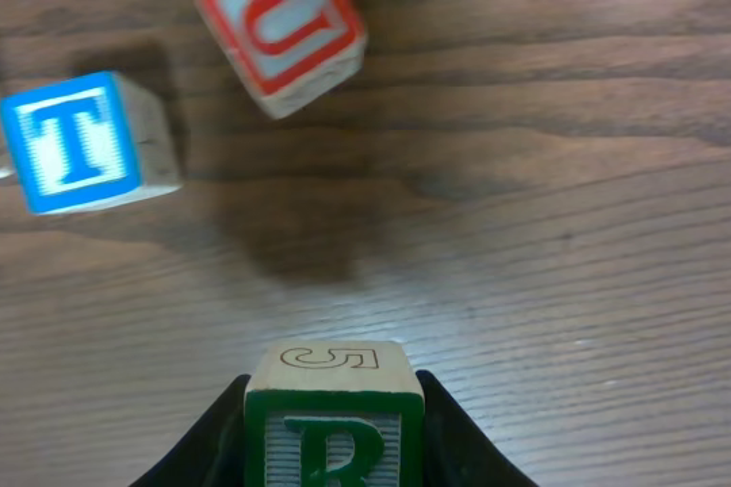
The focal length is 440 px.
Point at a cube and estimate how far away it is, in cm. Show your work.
Location: (335, 392)
Opposite edges: (245, 413), (423, 413)
Span in the image = 423 − 245 = 178 px
Physical span ≈ 2.9 cm
Depth = focal length × physical span ÷ span in the image = 440 × 2.9 ÷ 178 = 7.2 cm
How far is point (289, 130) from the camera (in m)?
0.14
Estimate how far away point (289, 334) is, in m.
0.15
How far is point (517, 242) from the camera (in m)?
0.14
